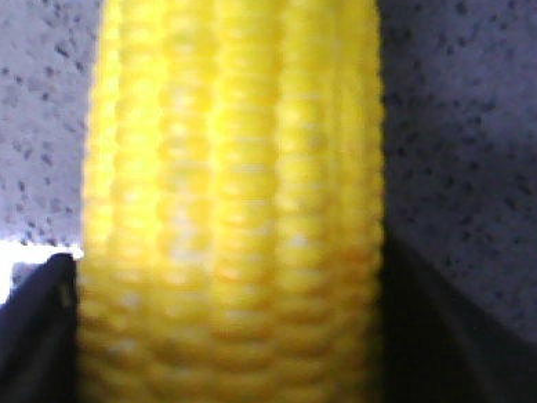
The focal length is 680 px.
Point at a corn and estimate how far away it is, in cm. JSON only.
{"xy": [233, 211], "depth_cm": 8.8}
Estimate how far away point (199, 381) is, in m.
0.087
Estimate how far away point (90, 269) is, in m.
0.096
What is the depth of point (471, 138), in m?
0.133
